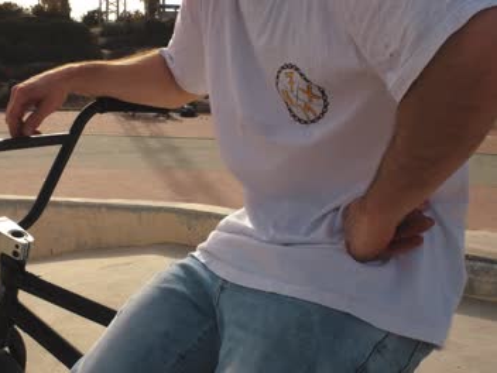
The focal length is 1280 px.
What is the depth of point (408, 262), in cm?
211.5
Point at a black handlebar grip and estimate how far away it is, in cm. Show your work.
Pixel: (127, 108)
Opposite edges: (98, 103), (168, 110)
Apparent span = √((168 − 98)² + (110 − 103)²) = 70 px
True span ≈ 14.0 cm
Distance = focal length × true span ÷ apparent span = 1280 × 14.0 ÷ 70 = 256.0 cm
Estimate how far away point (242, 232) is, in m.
2.247
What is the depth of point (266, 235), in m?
2.202
